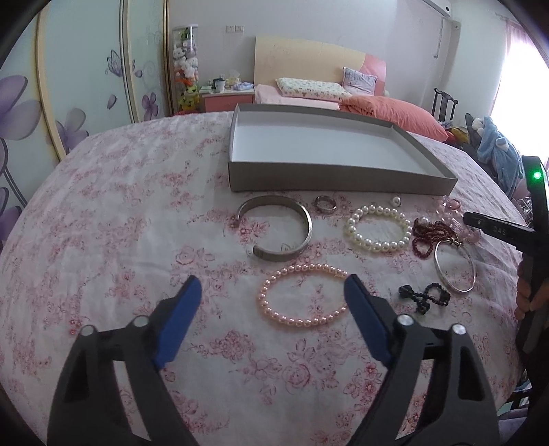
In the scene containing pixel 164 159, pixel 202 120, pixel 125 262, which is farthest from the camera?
pixel 202 120

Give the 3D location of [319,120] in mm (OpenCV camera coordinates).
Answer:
(84, -190, 349)

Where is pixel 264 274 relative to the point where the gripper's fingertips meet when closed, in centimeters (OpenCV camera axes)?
(-0.6, 0.2, 2.0)

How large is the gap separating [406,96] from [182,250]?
3.111m

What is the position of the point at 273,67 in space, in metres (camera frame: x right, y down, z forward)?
(-0.001, -1.536, 1.653)

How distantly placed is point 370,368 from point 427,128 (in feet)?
4.961

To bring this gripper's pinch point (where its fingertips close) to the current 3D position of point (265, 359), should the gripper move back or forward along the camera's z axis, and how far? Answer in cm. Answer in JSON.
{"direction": "back", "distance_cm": 2.2}

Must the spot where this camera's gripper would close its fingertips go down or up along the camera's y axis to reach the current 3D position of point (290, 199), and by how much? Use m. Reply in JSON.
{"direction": "up", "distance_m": 0.058}

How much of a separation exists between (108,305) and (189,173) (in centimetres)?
16.8

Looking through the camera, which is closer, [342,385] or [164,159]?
[342,385]

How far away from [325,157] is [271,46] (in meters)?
2.029

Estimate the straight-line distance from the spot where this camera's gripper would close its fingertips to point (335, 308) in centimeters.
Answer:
4.9

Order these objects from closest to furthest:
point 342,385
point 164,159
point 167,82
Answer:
point 342,385
point 164,159
point 167,82

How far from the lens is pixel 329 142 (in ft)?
1.008

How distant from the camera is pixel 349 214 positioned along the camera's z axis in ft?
0.655

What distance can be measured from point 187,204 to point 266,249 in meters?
0.091

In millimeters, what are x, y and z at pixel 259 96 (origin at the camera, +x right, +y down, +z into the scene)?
(-119, -1069, 1538)

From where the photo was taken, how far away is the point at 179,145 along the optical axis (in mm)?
277

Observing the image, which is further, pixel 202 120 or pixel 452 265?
pixel 202 120

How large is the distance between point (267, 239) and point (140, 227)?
0.118 metres

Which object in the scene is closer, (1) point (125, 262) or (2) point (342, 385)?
(2) point (342, 385)

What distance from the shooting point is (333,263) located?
0.521 feet

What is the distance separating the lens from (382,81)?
69.86 inches

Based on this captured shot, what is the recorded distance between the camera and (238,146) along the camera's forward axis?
0.897 feet

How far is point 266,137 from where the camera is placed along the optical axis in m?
0.300

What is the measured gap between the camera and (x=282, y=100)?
1472mm

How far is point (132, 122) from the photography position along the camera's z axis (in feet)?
3.649
